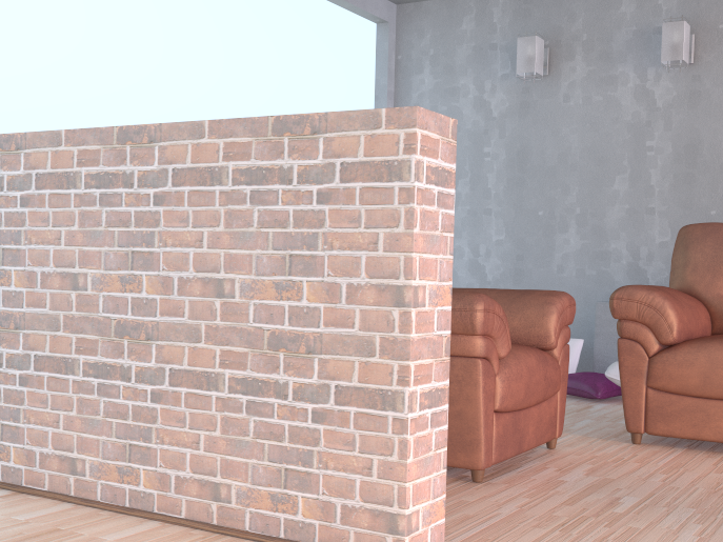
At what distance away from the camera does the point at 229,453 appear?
2.38 meters

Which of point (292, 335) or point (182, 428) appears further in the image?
point (182, 428)

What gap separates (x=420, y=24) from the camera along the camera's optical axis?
6.28 metres

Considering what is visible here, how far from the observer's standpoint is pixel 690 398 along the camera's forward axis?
3.61 metres

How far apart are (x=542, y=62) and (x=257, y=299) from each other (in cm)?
390

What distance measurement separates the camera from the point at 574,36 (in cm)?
570

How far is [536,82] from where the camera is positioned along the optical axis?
5.83 meters

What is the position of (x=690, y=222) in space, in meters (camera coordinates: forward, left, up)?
(5.30, -1.90, 0.28)

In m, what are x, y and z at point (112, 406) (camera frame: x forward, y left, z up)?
(2.61, 0.69, -0.38)

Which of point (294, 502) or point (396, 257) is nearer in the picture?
point (396, 257)

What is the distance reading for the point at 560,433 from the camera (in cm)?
359

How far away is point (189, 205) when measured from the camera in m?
2.46

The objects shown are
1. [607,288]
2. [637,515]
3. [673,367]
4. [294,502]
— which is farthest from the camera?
[607,288]

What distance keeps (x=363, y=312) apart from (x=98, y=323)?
869 millimetres

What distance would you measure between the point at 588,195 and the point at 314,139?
3700 millimetres

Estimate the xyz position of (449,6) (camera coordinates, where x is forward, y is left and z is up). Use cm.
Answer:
(616, -58, 172)

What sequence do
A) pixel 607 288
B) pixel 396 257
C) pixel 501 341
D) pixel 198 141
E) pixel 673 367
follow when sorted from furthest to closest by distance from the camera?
pixel 607 288 → pixel 673 367 → pixel 501 341 → pixel 198 141 → pixel 396 257

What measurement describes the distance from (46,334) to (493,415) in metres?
1.39

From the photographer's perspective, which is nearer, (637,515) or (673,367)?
(637,515)

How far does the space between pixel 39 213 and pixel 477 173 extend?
3.71m

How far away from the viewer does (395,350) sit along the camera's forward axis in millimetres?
2126

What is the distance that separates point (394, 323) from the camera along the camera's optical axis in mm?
2128

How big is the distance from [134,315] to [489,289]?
1.66 m
